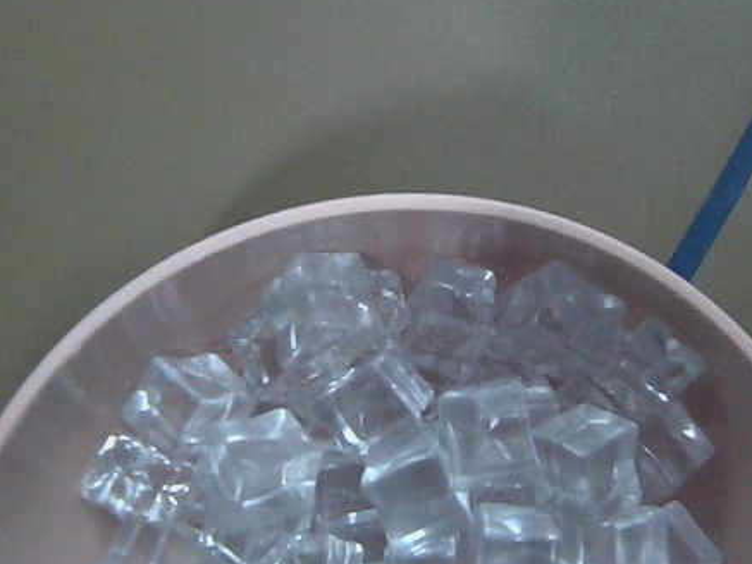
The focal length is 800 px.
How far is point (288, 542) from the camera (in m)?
0.204
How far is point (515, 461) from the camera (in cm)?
20.4
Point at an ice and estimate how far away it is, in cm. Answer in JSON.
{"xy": [181, 398], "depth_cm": 19.8}
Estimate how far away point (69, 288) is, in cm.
25.6
